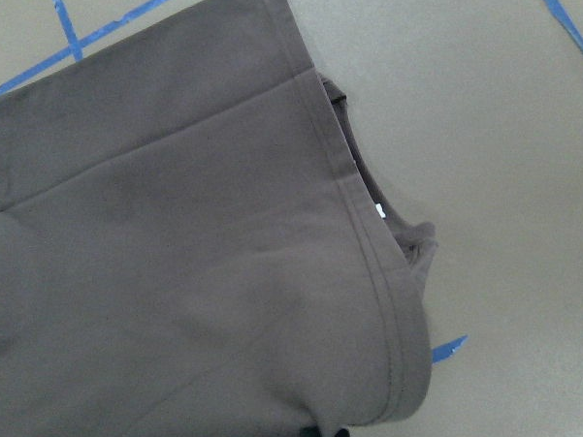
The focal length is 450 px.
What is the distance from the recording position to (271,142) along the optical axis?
0.385m

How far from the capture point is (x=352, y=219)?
360 millimetres

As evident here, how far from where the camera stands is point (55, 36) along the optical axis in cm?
45.1

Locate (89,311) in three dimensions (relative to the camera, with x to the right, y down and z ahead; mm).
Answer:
(-173, 80, 383)

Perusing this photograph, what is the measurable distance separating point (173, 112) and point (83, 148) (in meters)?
0.094

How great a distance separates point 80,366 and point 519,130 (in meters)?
0.404

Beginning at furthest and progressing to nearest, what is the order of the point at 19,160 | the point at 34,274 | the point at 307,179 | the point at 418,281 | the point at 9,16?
1. the point at 9,16
2. the point at 19,160
3. the point at 34,274
4. the point at 307,179
5. the point at 418,281

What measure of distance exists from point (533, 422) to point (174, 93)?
39.7 cm

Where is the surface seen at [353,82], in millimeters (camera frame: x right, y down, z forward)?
(54, -118, 387)

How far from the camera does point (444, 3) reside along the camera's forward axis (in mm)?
380

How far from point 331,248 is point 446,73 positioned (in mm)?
176

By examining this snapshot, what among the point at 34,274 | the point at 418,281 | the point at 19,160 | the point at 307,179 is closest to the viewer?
the point at 418,281

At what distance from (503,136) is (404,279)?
14.3 centimetres

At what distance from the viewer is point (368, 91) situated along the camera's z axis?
0.384 m

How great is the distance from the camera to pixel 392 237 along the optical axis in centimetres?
35.0

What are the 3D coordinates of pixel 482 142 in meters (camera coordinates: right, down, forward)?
(0.154, -0.061, 0.362)

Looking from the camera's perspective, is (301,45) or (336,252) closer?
(336,252)

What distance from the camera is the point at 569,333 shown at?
33.4 cm

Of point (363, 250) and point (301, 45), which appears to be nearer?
point (363, 250)

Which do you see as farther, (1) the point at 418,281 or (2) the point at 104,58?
(2) the point at 104,58

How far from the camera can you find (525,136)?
35.6 cm

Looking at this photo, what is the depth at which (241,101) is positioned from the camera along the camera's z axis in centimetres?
39.6

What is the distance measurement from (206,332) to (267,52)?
0.249 m
